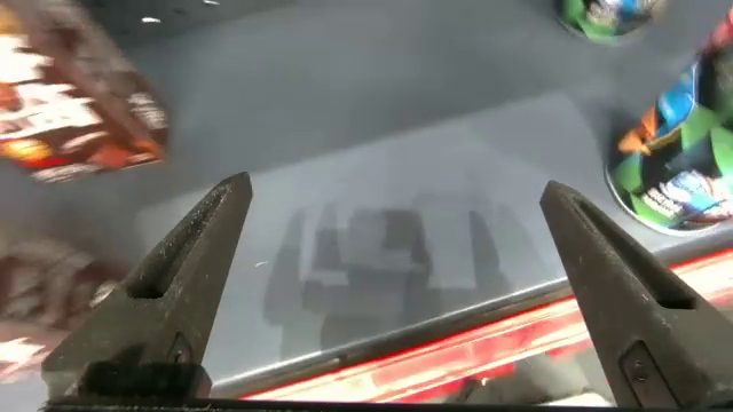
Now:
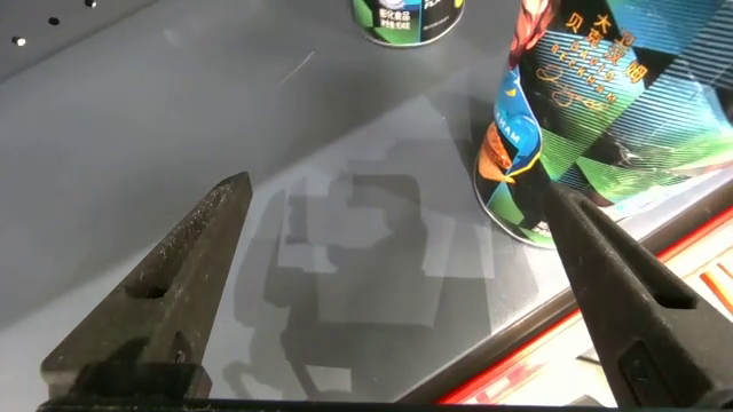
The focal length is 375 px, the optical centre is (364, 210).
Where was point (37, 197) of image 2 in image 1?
[257, 100]
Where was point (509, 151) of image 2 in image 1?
[657, 123]
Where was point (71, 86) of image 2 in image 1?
[290, 28]
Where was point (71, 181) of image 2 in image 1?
[284, 94]
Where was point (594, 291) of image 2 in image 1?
on the gripper
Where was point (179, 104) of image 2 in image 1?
[374, 57]
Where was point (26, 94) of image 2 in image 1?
[256, 28]
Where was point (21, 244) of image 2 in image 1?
[243, 129]
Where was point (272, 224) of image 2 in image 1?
[440, 155]
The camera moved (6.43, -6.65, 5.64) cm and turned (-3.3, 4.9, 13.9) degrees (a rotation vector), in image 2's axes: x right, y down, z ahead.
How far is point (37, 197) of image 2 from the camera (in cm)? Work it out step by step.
Same point in image 1: (257, 100)
Lens distortion: small
With the camera's turn undone = (257, 100) rotated by (3.3, -4.9, -13.9) degrees = (192, 107)
Disparity in x = 192 - 37 = 155 px
Pixels from centre = 192 - 364 = -172 px
Depth = (focal length · move right - pixels from centre · move ahead) / disparity = (375 · 6.43 - (-172) · 5.64) / 155 = (2411.25 - (-970.08)) / 155 = 3381.33 / 155 = 21.8 cm
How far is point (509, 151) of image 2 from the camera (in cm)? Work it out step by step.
Same point in image 1: (657, 123)
Lens distortion: small
With the camera's turn undone = (657, 123) rotated by (3.3, -4.9, -13.9) degrees = (584, 44)
Disparity in y = 44 - 151 = -107 px
Pixels from centre = 44 - 210 = -166 px
Depth = (focal length · move down - pixels from centre · move ahead) / disparity = (375 · (-6.65) - (-166) · 5.64) / (-107) = (-2493.75 - (-936.24)) / (-107) = -1557.51 / (-107) = 14.6 cm
